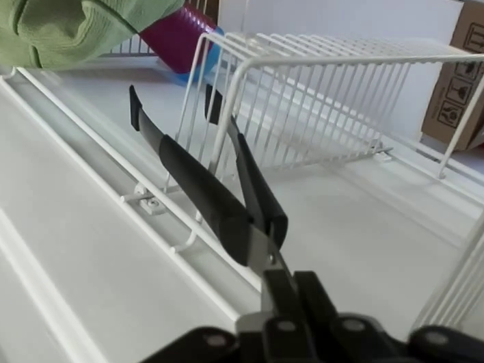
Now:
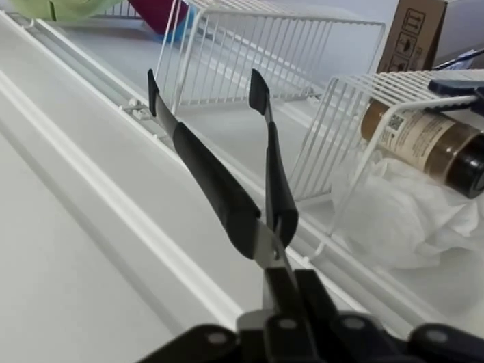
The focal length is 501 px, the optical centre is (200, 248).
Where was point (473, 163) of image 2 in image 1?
out of view
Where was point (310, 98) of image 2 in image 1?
[379, 155]
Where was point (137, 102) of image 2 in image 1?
[145, 190]
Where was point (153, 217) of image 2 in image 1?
out of view
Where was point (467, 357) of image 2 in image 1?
on the gripper
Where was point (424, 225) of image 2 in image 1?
out of view
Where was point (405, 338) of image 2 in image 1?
on the gripper
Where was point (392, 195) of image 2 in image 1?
out of view
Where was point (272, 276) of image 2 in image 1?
on the gripper
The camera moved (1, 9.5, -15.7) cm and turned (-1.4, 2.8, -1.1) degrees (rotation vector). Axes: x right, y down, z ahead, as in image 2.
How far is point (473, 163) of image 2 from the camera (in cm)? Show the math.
In image 1: out of view, so can't triangulate
Depth ≈ 35.3 cm
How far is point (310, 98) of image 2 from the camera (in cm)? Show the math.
In image 1: (379, 155)
Lens distortion: small
Corrected for the turn = (379, 155) rotated by (1.4, -2.8, 1.1) degrees = (354, 147)
Parallax in y = 147 − 98 = 49 px
Pixels from centre = 147 − 248 = -101 px
Depth = (focal length × move down − pixels from centre × move ahead) ÷ parallax = (501 × 9.5 − (-101) × (-15.7)) ÷ 49 = (4759.5 − 1585.7) ÷ 49 = 3173.8 ÷ 49 = 64.8 cm
